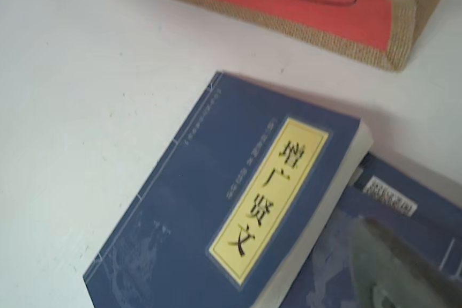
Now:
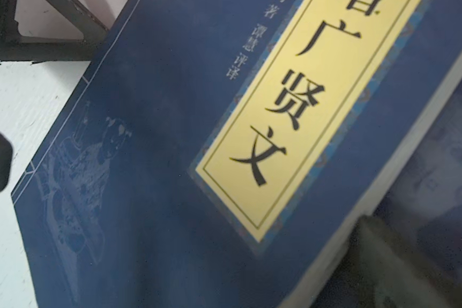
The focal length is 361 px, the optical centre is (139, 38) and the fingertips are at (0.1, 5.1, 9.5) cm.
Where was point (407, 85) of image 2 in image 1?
[311, 208]
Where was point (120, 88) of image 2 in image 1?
[163, 203]
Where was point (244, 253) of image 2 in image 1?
[233, 291]
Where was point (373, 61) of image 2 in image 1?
[294, 191]
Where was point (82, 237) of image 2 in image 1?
[138, 298]
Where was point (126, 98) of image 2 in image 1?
[167, 209]
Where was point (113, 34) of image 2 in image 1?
[159, 167]
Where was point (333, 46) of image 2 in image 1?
[277, 182]
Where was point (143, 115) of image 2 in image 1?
[177, 220]
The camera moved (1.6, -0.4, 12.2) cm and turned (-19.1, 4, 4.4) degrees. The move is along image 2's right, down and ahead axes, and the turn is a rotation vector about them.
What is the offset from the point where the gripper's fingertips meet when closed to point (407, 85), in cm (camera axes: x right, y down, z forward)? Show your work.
Match in image 1: (311, 208)
Lens distortion: small
With the camera's turn undone = (311, 208) rotated by (19.1, -4, -4.4) degrees = (275, 63)
Disparity in x = 275 - 407 = -132 px
Pixels from centre = 275 - 139 = 136 px
Depth = (focal length * move right - pixels from centre * move ahead) / disparity = (361 * 1.6 - 136 * 12.2) / (-132) = (577.6 - 1659.2) / (-132) = -1081.6 / (-132) = 8.2 cm
Right of the camera = (x - centre x) * depth / focal length = (407 - 139) * 8.2 / 361 = 6.1 cm
Down from the camera = (y - centre y) * depth / focal length = (85 - 38) * 8.2 / 361 = 1.1 cm
From the fingertips = (right, down, depth) - fingertips = (6.1, 1.1, 8.2) - (0.1, 5.1, 9.5) = (6.0, -4.0, -1.3) cm
Between the fingers? no
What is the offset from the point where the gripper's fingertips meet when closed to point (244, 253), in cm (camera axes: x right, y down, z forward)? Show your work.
Match in image 1: (233, 291)
Lens distortion: small, but non-square pixels can throw off triangulation
Depth: about 9.9 cm
Right of the camera: about 2.9 cm
Down from the camera: about 5.5 cm
From the fingertips = (right, down, depth) - fingertips = (2.9, 5.5, 9.9) - (0.1, 5.1, 9.5) = (2.8, 0.4, 0.4) cm
Between the fingers? maybe
